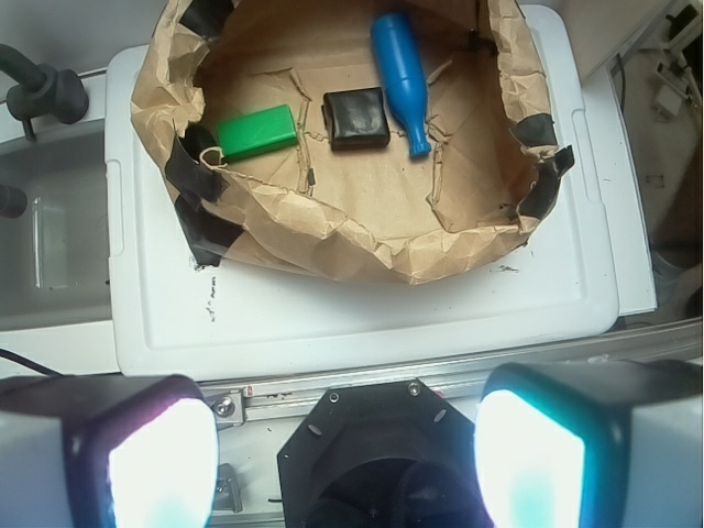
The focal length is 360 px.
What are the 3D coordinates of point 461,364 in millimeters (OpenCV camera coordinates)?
(103, 78, 292)

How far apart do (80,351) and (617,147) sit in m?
0.517

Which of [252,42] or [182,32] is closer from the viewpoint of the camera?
[182,32]

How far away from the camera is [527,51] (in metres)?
0.197

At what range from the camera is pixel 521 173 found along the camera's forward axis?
0.897 ft

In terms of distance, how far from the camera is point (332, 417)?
0.893ft

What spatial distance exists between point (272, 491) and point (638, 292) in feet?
1.169

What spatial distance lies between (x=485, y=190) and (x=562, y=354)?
150 millimetres

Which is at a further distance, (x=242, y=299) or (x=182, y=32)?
(x=242, y=299)

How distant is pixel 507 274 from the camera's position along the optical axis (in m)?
0.294

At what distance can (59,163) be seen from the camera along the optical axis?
1.082 ft

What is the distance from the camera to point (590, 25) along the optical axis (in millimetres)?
273

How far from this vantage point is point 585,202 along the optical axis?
299 millimetres

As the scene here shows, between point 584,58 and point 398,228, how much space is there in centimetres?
22.2

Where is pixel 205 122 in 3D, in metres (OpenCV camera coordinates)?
(-0.109, -0.124, 0.301)

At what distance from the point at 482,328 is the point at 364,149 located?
0.579ft

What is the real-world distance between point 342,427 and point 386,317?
9.0 cm

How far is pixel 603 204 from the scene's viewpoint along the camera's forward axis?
299mm

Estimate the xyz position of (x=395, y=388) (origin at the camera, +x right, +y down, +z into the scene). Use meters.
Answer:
(0.048, 0.094, 0.283)

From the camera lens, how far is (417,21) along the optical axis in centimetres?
28.8
